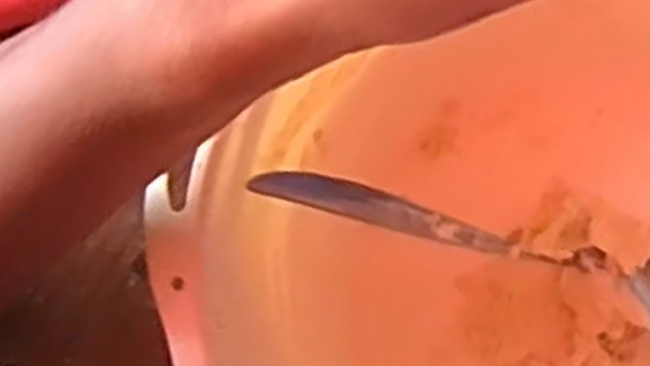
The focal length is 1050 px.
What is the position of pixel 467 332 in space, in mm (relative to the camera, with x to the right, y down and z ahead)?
(51, 53, 375)

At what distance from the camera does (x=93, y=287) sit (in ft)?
1.250

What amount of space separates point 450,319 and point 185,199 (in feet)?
0.417

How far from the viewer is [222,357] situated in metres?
0.288

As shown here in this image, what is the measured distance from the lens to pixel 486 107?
39.4 cm

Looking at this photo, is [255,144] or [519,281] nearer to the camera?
[255,144]

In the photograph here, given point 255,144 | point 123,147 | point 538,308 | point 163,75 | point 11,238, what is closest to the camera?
point 163,75

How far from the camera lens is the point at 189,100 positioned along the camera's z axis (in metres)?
0.169

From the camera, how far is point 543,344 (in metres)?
0.365

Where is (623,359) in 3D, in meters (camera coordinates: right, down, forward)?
(0.101, 0.060, 0.357)

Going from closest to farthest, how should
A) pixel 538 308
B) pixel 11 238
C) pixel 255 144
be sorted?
pixel 11 238 → pixel 255 144 → pixel 538 308

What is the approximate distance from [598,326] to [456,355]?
5.2 cm

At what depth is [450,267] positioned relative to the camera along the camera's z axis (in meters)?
0.380

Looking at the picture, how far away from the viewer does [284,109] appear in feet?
1.060

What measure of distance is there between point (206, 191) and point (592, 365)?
0.499ft

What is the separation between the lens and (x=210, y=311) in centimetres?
29.0

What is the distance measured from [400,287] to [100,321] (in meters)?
0.109

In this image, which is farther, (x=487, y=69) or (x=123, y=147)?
(x=487, y=69)

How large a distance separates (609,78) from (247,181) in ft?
0.520

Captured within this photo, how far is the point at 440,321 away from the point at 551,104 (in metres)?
0.092

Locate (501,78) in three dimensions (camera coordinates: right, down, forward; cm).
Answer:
(6.7, -4.0, 39.5)

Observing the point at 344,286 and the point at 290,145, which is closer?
the point at 290,145

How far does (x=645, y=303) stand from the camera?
344mm
